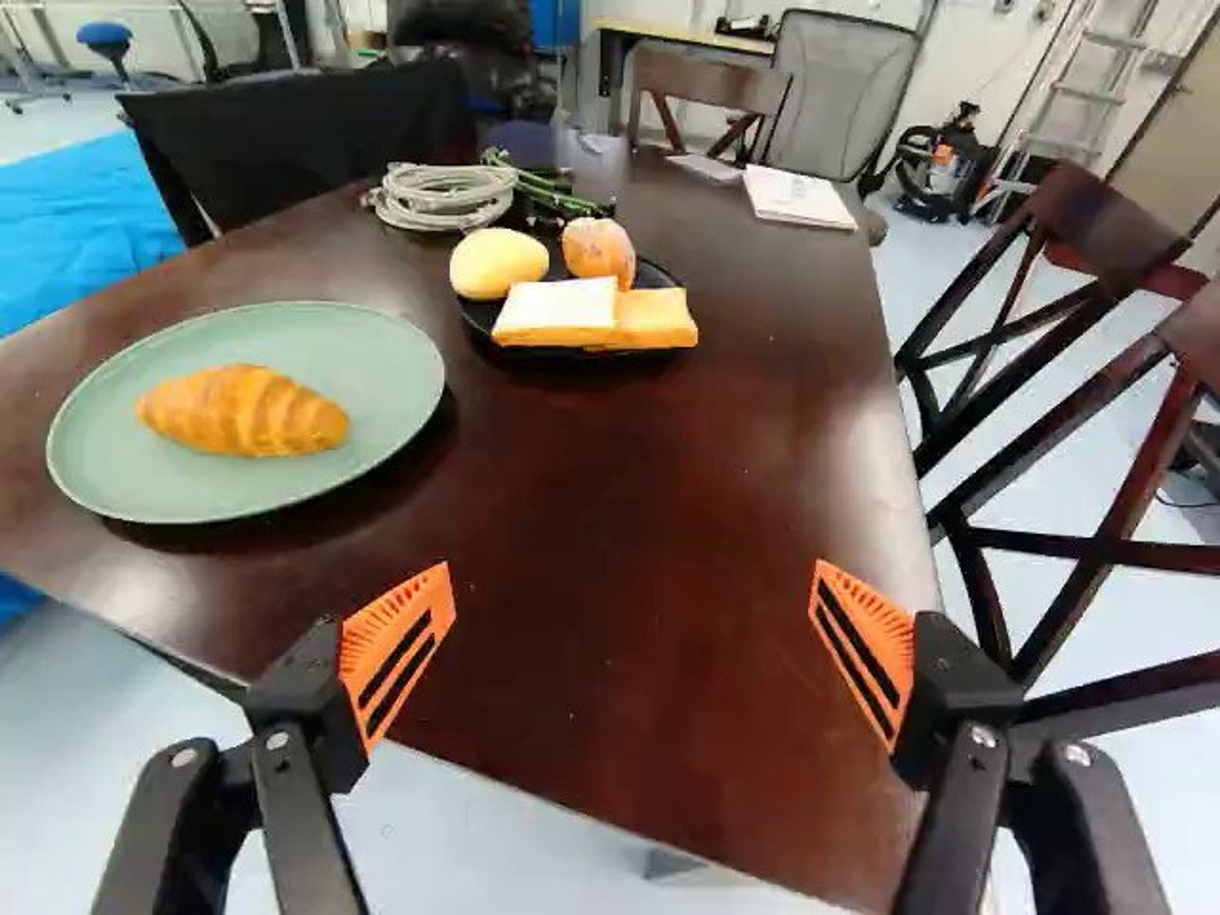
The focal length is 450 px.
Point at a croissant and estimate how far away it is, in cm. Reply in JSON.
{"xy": [246, 410], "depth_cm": 28.6}
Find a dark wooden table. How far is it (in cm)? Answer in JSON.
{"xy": [650, 574], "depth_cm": 28.2}
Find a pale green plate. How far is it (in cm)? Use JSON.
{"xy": [393, 389], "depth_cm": 35.1}
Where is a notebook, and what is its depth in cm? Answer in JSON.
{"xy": [801, 197], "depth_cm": 82.7}
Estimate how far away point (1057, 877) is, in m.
0.09
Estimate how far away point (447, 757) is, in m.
0.21
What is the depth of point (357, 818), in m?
0.73
